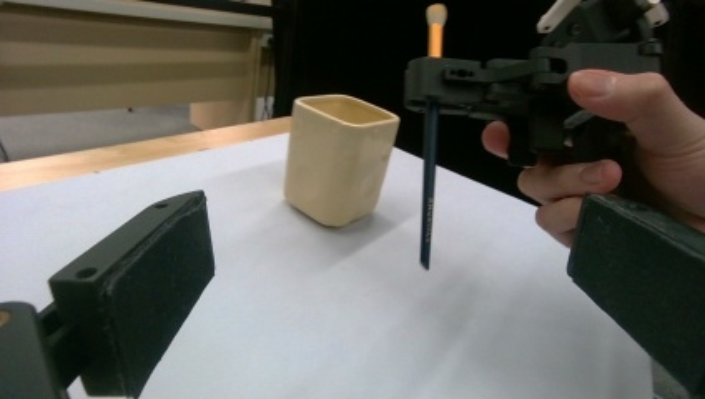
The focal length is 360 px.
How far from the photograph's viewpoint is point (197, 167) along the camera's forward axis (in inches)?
16.52

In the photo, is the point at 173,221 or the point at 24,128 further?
the point at 24,128

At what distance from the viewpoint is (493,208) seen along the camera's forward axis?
0.470 m

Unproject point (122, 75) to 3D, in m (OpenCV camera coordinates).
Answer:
(-0.904, -0.487, 1.405)

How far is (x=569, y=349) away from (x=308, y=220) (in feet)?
0.825

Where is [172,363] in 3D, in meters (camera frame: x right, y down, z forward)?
(-0.106, 0.096, 0.211)

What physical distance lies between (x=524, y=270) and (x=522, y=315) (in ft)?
0.231

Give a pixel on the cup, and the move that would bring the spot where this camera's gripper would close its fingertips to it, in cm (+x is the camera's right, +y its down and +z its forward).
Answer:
(340, 157), offset (-2.1, -4.0, 20.8)

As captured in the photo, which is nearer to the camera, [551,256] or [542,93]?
[542,93]

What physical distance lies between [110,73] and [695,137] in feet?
5.519

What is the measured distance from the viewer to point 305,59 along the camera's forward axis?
58.05 inches

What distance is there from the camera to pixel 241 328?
24.1cm

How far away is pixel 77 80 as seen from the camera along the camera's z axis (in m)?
1.295

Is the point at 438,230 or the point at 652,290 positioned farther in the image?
the point at 438,230

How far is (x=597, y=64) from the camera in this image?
177mm

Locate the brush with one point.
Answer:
[429,192]

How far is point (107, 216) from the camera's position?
313mm

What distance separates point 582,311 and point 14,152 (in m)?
2.208

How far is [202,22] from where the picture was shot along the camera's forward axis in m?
1.502
